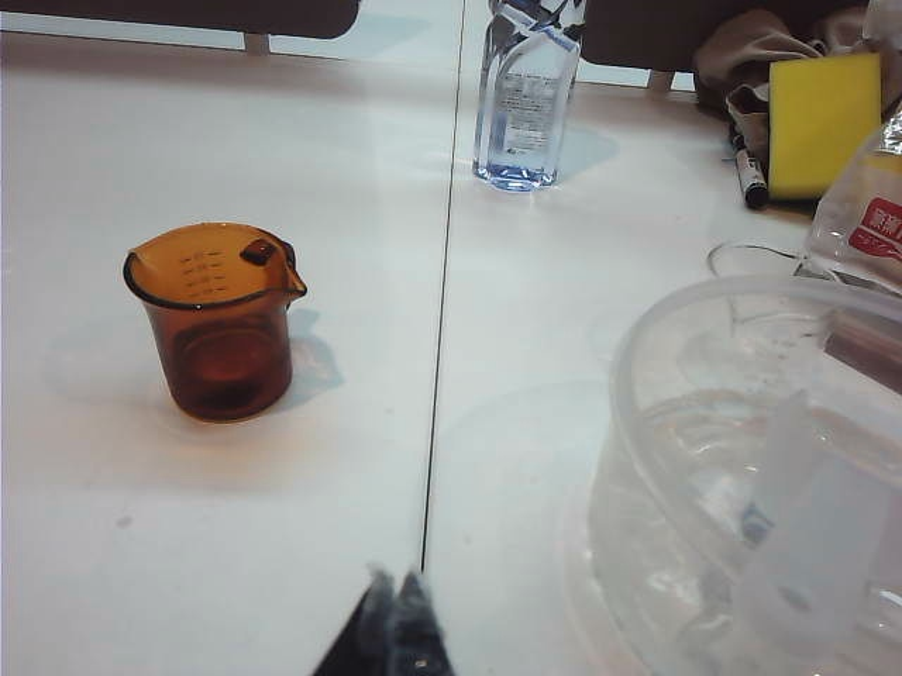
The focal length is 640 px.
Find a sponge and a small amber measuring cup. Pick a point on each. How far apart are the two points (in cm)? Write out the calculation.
Sponge: pixel (825, 99), depth ~ 44.3 cm
Small amber measuring cup: pixel (217, 285), depth ~ 27.4 cm
Difference across the image ~ 38.2 cm
Depth difference = 44.3 - 27.4 = 16.9 cm
Straight-line distance = sqrt(difference across the image**2 + depth difference**2) = sqrt(38.2**2 + 16.9**2) = 41.8 cm
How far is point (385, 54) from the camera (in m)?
0.67
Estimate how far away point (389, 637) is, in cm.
19.6
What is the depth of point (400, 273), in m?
0.36
